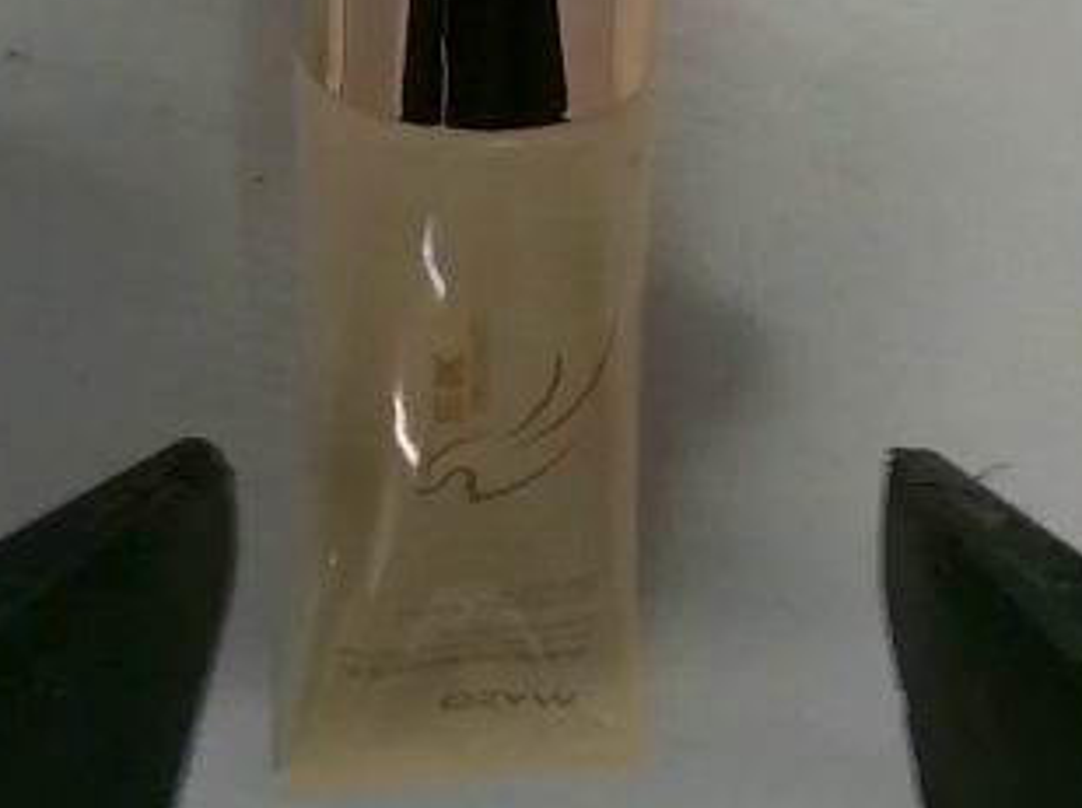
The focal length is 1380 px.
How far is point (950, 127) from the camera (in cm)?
16.2
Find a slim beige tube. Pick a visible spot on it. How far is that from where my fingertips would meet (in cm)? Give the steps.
Where the fingertips would meet: at (551, 476), depth ≈ 14.9 cm
Slim beige tube: at (474, 295), depth ≈ 13.3 cm
Forward = object depth - fingertip depth = 13.3 - 14.9 = -1.6 cm
Right of the fingertips ≈ -0.7 cm
Down from the fingertips ≈ -1.9 cm
Total distance = √(forward² + right² + down²) = √((-1.6)² + (-0.7)² + (-1.9)²) = 2.6 cm
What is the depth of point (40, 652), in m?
0.101
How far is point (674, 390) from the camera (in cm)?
17.7
